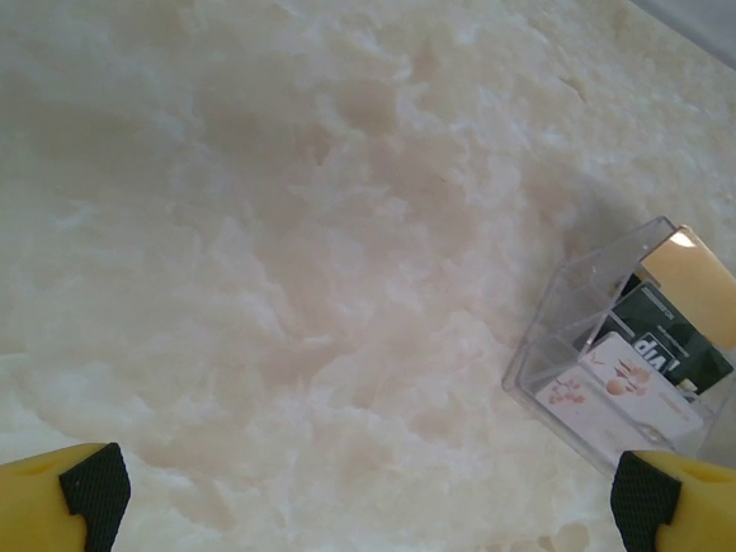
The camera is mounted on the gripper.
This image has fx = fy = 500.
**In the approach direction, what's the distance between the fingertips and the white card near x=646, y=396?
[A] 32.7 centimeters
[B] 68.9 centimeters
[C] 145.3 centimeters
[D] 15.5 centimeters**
D

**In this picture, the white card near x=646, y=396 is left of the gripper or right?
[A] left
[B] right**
B

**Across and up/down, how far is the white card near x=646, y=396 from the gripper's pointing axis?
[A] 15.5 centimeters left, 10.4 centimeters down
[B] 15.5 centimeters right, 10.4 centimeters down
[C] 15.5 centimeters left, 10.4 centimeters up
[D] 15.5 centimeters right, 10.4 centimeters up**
B

